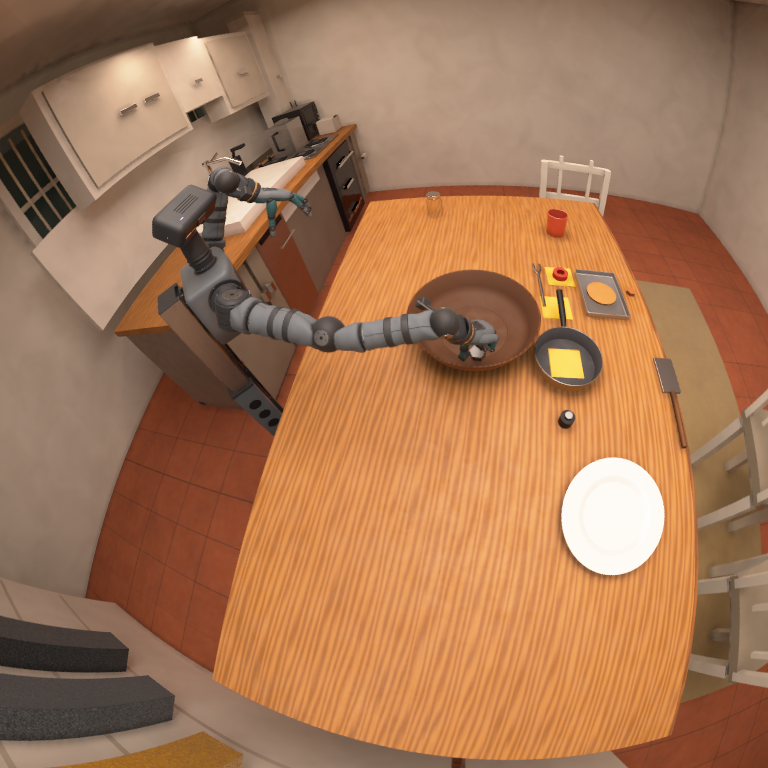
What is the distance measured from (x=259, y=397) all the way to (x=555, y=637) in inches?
46.12

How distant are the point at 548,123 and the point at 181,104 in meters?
3.322

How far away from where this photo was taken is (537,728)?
14.74 inches

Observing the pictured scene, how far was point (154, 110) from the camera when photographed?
1239 millimetres

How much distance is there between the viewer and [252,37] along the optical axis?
175.8cm

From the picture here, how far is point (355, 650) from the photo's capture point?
56.5cm

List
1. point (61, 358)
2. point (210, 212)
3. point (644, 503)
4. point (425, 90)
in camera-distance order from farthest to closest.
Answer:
point (425, 90)
point (61, 358)
point (210, 212)
point (644, 503)

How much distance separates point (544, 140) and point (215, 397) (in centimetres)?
391.8

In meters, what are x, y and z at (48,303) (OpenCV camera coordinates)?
(-2.337, -0.561, 1.427)

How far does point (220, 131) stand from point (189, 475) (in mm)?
3004

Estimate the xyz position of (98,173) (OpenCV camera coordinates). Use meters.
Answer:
(-1.538, -1.134, 1.061)

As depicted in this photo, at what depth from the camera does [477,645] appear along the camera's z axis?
0.526 meters

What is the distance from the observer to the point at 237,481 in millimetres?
1870

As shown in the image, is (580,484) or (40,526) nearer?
(580,484)

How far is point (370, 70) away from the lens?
2.278 m

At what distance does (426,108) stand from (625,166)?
90.02 inches

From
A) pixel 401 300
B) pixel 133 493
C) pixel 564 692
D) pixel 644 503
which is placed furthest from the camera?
pixel 133 493

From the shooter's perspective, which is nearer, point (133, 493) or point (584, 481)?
point (584, 481)

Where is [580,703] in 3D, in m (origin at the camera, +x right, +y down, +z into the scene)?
(0.418, 0.680, 0.382)

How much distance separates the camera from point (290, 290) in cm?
216.2

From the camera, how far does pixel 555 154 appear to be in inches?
104.63

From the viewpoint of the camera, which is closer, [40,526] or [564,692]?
[564,692]

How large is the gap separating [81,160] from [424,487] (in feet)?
7.184
